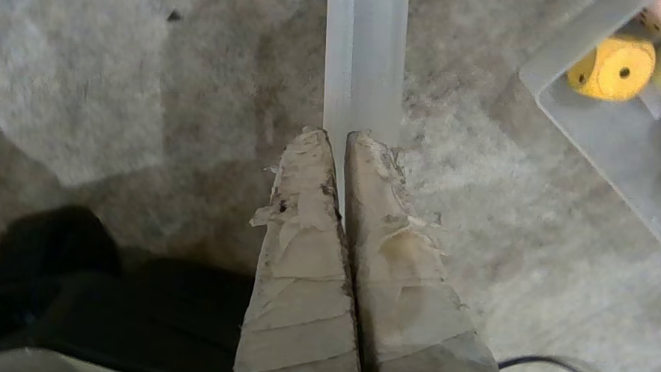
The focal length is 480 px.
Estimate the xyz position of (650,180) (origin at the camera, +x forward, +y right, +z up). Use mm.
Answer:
(506, 321, 6)

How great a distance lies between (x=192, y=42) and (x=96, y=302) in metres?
0.247

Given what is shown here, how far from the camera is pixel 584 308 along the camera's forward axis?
580mm

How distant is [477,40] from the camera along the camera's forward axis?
0.446m

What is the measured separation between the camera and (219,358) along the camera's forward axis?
364 millimetres

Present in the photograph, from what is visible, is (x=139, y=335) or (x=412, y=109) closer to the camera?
(x=139, y=335)

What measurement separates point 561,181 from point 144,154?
434 mm

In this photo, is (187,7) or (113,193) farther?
(113,193)

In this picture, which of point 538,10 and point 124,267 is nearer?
point 538,10

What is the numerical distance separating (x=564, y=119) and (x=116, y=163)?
45.8 cm

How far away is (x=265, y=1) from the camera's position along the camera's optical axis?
42.8cm

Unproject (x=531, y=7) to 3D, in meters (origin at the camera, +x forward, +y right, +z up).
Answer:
(0.433, 0.177, 0.158)

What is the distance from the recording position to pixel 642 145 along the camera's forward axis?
0.488m

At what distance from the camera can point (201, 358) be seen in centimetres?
35.5

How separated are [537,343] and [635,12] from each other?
15.65 inches

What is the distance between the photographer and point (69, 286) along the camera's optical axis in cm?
35.2

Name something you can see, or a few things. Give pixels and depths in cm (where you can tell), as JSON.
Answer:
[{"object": "dice", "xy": [610, 67], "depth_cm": 41.0}, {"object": "carpet", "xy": [39, 54], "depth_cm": 44.8}, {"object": "clear box", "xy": [593, 137]}]

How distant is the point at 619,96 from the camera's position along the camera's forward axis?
42.3 centimetres
